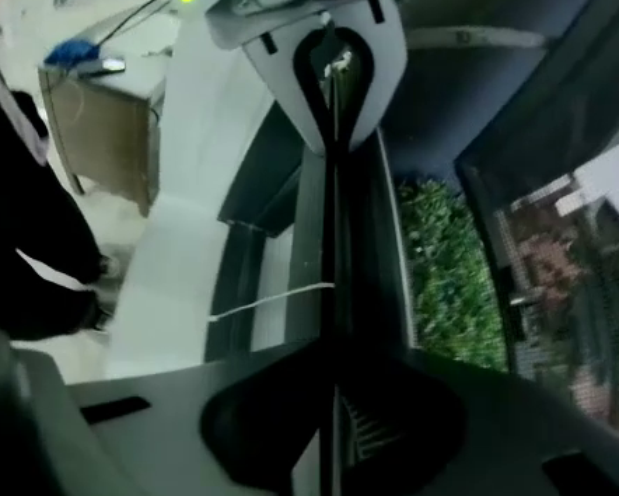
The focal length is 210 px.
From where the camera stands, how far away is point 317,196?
16.1 centimetres

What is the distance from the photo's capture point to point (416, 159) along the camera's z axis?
1.528 feet

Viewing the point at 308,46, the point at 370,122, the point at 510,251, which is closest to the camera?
the point at 308,46

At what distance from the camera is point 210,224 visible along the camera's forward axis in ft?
2.682

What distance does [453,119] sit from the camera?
0.343 metres

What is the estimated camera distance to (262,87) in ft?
1.217

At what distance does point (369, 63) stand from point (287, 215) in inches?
25.95

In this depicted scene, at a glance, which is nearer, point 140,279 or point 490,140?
point 490,140

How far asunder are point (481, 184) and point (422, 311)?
0.975ft

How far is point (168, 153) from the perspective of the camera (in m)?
0.548

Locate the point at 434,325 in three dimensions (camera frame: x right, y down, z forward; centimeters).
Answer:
(24.6, 16.0, 36.9)

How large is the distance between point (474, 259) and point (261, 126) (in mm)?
754

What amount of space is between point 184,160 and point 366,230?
657 millimetres

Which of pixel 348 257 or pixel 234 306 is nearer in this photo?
pixel 348 257

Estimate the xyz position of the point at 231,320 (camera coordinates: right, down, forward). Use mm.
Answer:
(-273, 251, 713)

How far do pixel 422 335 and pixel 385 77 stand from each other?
0.407m

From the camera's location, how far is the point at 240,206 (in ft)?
2.485

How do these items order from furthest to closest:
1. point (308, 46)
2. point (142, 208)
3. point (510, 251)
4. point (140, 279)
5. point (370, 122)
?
point (142, 208)
point (140, 279)
point (510, 251)
point (370, 122)
point (308, 46)

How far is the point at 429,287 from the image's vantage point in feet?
1.378

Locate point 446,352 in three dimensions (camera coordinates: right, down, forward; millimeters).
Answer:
(255, 205, 335)

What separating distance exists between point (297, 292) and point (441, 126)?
46.9cm

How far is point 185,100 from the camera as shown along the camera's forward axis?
393 mm

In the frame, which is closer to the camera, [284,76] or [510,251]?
[284,76]
